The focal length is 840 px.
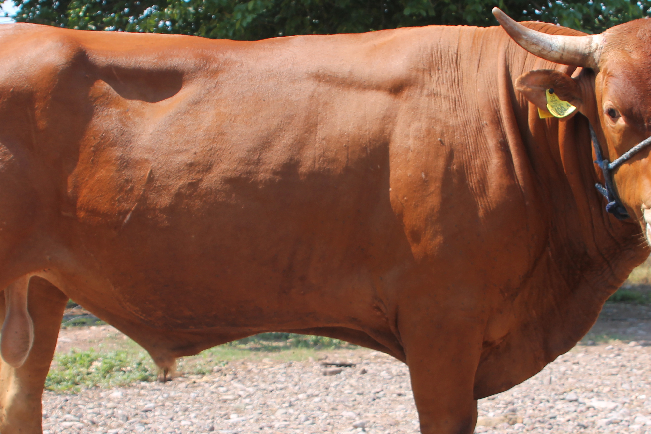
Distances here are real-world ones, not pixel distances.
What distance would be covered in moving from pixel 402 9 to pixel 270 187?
7.87 m

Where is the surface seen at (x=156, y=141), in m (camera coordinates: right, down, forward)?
(-0.73, -0.33, 3.66)

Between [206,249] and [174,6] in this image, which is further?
[174,6]

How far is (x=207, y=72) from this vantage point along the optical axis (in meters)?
3.81

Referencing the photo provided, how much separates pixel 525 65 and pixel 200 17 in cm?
829

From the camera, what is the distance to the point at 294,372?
8267mm

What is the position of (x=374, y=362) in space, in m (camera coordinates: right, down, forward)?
(0.52, 1.53, 8.70)

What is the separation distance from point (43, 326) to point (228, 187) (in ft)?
4.59

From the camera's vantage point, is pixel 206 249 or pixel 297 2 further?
pixel 297 2

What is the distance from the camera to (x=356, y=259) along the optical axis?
3.62m

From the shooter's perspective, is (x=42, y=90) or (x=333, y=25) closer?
(x=42, y=90)

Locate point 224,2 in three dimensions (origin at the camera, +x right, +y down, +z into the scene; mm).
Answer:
(-1190, -2533, 10109)

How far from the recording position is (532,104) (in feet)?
12.2

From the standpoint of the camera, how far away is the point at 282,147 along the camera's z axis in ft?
11.9

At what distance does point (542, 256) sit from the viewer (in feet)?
12.1

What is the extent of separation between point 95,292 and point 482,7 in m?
7.35

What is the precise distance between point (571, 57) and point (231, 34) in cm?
751

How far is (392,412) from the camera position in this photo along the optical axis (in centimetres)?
647

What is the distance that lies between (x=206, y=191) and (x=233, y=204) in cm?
13

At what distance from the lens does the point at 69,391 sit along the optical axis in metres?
7.21

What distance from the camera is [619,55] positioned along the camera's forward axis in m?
3.28
